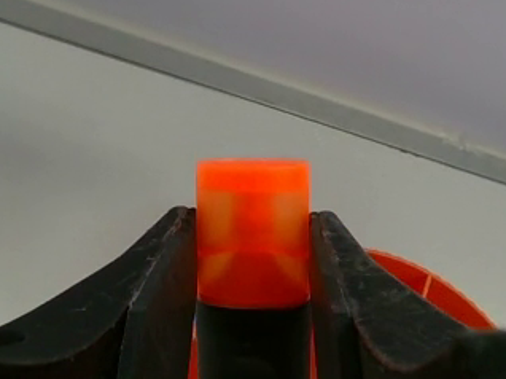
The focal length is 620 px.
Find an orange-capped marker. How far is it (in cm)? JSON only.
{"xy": [250, 233], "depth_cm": 13.7}
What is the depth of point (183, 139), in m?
0.374
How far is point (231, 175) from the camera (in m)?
0.138
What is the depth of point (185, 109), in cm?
38.8
